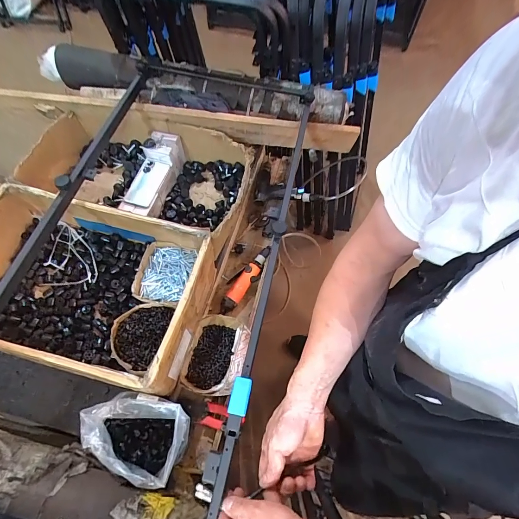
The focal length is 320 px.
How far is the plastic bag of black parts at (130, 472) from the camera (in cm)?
62.7
